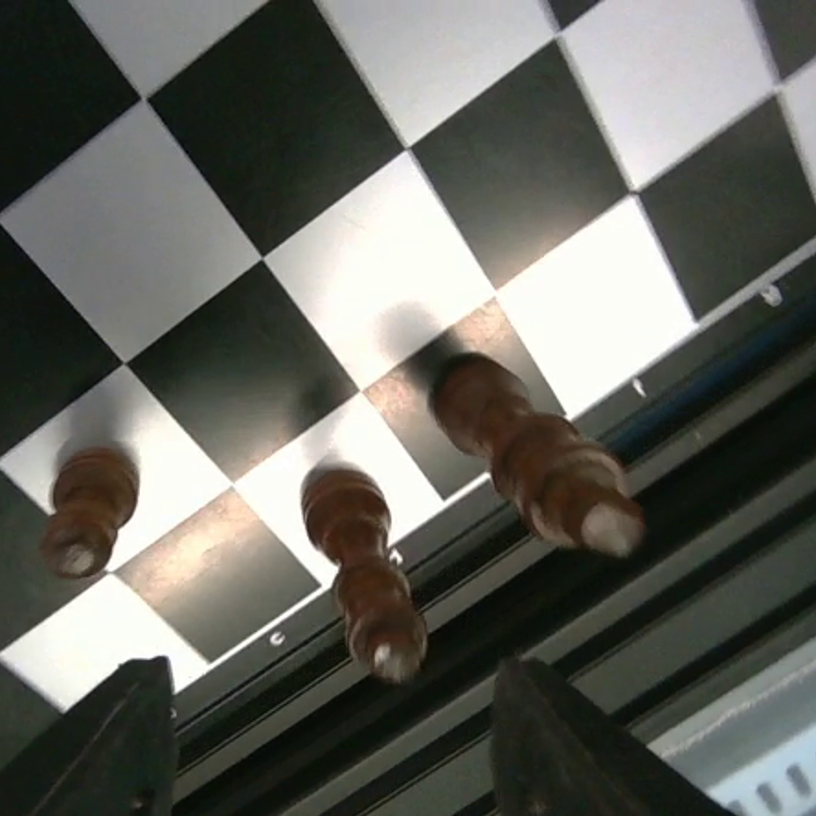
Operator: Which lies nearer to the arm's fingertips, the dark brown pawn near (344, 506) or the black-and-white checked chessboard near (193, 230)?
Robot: the dark brown pawn
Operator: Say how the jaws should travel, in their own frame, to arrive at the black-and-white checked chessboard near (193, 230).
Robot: left 25 mm, up 53 mm and forward 56 mm
